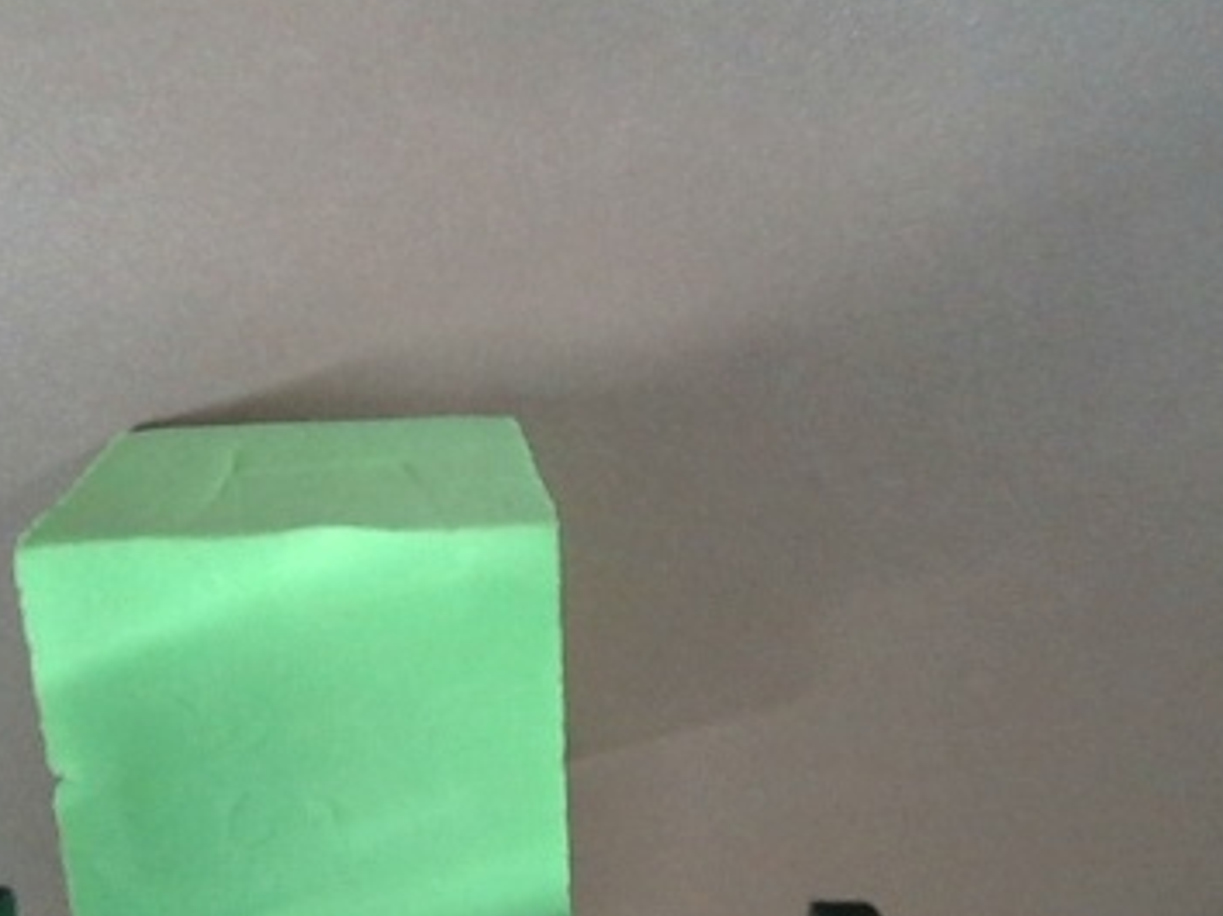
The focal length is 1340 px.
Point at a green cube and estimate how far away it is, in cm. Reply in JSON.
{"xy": [298, 637], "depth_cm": 15.1}
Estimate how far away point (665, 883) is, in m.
0.228
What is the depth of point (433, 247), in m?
0.200
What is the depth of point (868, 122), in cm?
19.9
